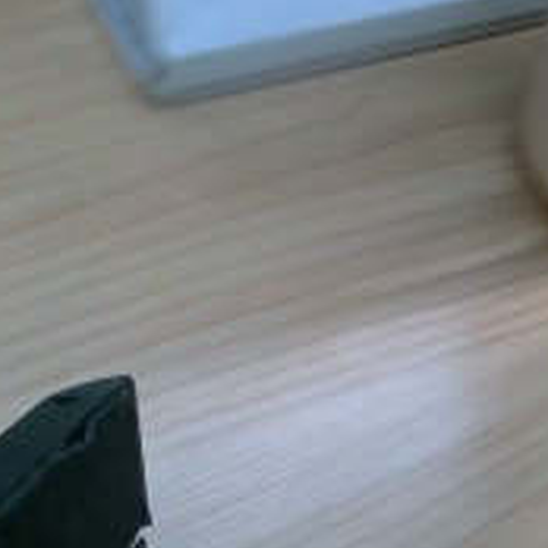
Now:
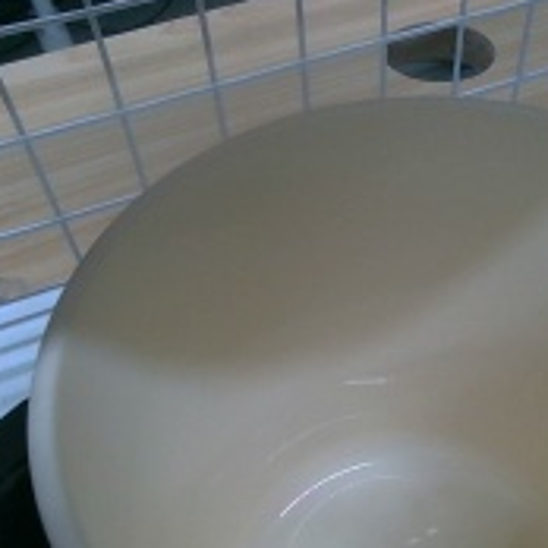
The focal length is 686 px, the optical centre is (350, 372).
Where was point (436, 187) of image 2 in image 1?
out of view
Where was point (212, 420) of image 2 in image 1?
out of view
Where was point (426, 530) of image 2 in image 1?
out of view
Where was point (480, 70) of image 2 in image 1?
out of view
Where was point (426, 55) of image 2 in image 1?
out of view
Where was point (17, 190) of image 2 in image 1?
out of view
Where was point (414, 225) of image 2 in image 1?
out of view
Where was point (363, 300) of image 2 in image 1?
out of view
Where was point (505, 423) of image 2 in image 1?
out of view
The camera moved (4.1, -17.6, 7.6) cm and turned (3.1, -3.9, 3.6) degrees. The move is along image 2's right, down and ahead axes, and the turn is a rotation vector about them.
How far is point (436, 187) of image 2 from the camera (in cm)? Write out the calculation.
Match in image 1: out of view, so can't triangulate
Depth ≈ 9.4 cm
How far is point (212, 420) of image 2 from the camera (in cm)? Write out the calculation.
Match in image 1: out of view, so can't triangulate
Depth ≈ 9.9 cm
